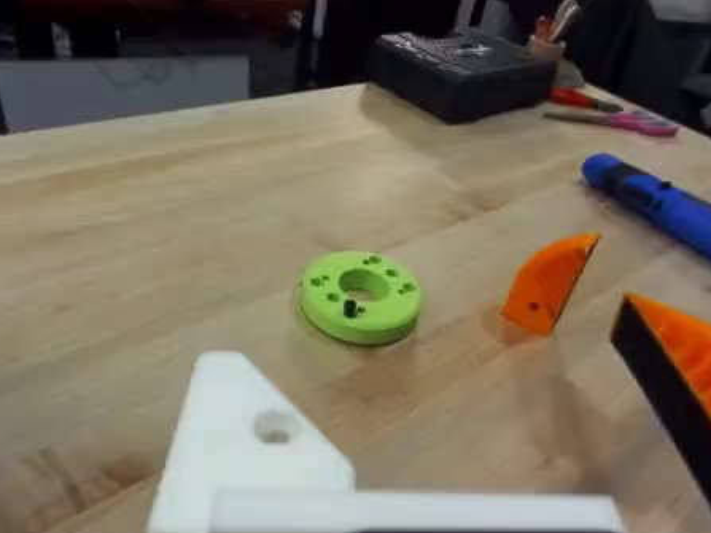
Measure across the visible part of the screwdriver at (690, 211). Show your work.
Real size ≈ 4.4 cm
Endpoints: (676, 237), (698, 198)
Apparent size = √((698 - 676)² + (237 - 198)²) = 45 px
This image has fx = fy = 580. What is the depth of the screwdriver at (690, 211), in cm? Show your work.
Depth = focal length · real size / apparent size = 580 · 4.4 / 45 = 56.7 cm
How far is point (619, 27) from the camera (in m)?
1.585
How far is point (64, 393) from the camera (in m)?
0.335
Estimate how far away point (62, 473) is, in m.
0.298
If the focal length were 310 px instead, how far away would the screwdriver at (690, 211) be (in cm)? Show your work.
Depth = focal length · real size / apparent size = 310 · 4.4 / 45 = 30.3 cm
